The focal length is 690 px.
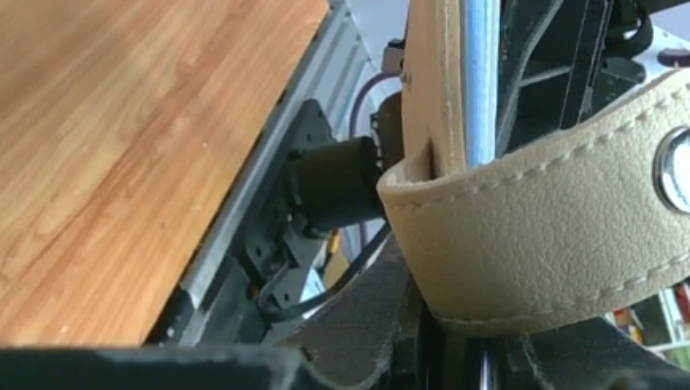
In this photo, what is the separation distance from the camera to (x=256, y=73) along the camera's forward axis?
52.2 cm

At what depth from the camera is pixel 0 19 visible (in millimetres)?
316

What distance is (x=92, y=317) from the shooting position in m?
0.329

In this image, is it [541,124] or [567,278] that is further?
[541,124]

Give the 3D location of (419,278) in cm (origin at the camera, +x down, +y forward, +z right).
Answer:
(1.1, 9.2, 1.0)

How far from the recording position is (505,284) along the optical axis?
0.083m

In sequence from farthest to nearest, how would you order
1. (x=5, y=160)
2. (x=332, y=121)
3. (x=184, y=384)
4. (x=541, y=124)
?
(x=332, y=121)
(x=5, y=160)
(x=541, y=124)
(x=184, y=384)

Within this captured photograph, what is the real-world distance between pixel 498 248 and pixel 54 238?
0.899 feet

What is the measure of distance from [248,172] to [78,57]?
14.9cm

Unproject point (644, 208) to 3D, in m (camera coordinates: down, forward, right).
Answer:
(0.002, 0.077, 0.035)

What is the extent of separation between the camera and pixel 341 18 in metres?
0.723

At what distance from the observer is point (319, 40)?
664 mm

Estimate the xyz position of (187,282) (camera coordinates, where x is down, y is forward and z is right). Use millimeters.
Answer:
(47, 398, -83)

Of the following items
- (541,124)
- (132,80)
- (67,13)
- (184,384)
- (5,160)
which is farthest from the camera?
(132,80)

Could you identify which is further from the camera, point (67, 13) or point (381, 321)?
point (67, 13)

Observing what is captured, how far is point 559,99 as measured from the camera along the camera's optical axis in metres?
0.232

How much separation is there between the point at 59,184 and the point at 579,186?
0.954ft

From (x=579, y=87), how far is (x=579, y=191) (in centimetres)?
17.0

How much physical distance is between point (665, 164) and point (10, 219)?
0.920 ft

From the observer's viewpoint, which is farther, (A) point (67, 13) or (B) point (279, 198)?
(B) point (279, 198)

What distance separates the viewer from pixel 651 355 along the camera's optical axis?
7.2cm

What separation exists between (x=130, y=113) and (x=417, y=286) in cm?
31.7

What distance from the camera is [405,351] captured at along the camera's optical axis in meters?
0.079
